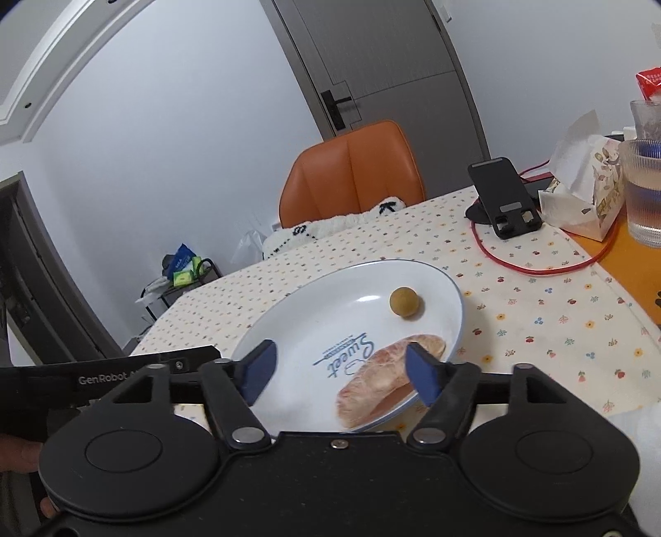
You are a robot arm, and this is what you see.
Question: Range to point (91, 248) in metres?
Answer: 2.00 metres.

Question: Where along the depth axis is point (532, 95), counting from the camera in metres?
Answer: 0.86 metres.

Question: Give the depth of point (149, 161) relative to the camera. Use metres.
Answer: 1.68 metres.

